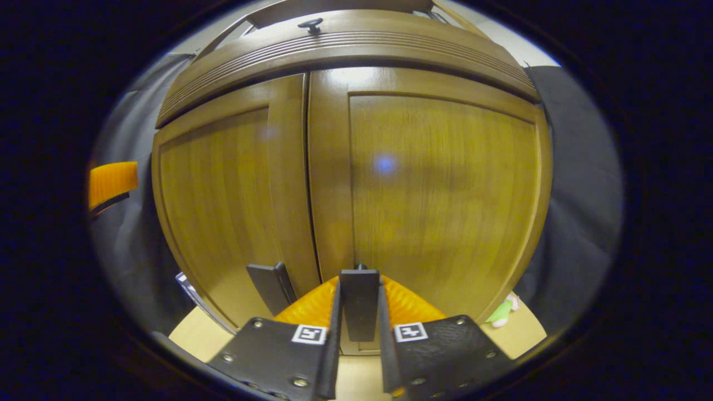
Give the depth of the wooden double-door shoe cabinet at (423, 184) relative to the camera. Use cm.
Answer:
It's 13.1 cm away.
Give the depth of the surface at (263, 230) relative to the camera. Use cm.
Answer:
It's 15.0 cm away.
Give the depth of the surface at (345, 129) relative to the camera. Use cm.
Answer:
It's 11.5 cm away.
